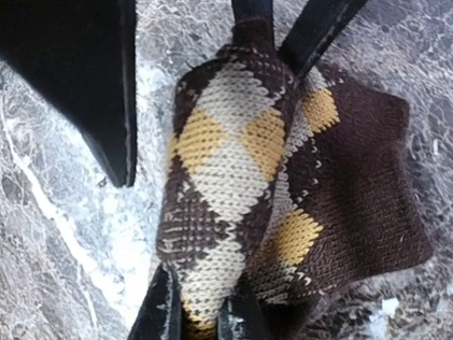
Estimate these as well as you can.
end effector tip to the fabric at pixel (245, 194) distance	24 millimetres.
